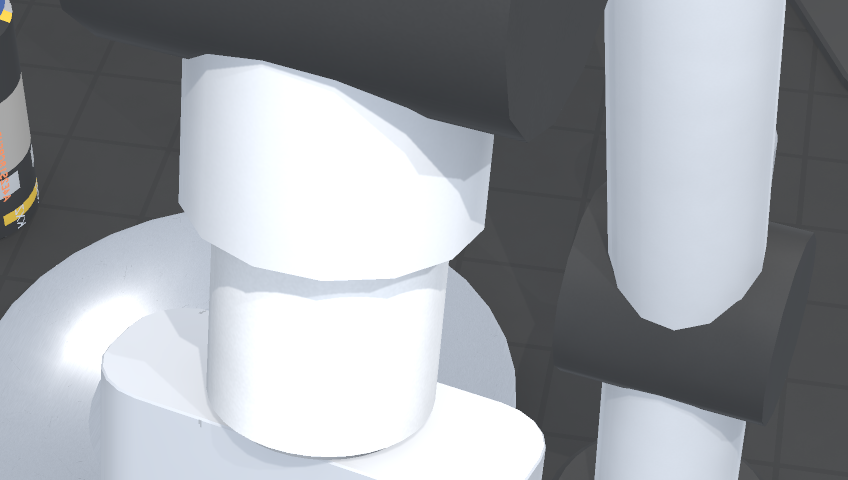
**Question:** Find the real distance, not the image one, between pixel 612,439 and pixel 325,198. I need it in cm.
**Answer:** 56.8 centimeters

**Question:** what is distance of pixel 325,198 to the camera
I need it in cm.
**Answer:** 42.9 centimeters

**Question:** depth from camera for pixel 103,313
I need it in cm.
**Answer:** 116.1 centimeters

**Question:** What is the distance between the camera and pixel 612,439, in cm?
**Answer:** 98.1 centimeters

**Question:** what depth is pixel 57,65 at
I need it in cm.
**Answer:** 132.6 centimeters

